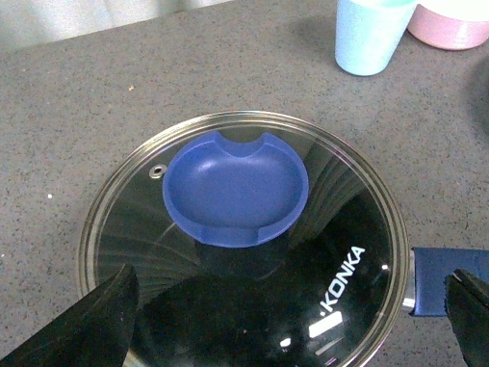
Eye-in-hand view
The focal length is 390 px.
Getting the TCP in line with the pot at <231, 343> takes 1.9 centimeters to the left and 7.0 centimeters down.
The forward distance from the fingertips along the tool axis to the pot at <231, 343> is 3.8 centimeters.
